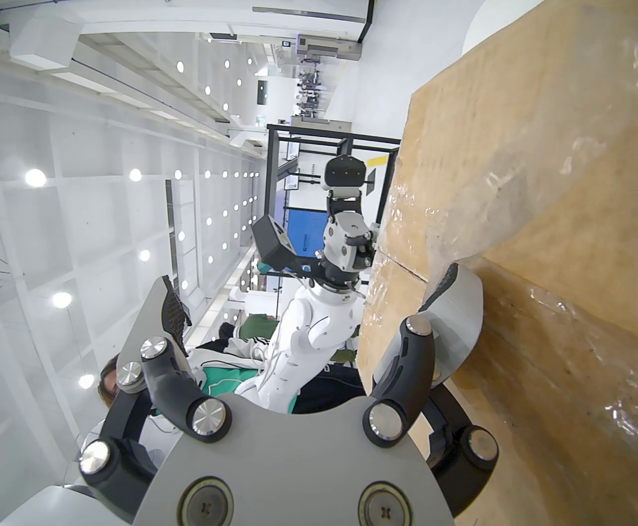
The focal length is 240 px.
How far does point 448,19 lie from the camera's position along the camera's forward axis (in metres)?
1.407

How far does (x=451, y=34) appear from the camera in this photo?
54.76 inches

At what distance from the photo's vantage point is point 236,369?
3.180 feet

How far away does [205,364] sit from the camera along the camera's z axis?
96.4 centimetres

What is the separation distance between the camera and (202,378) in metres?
0.933
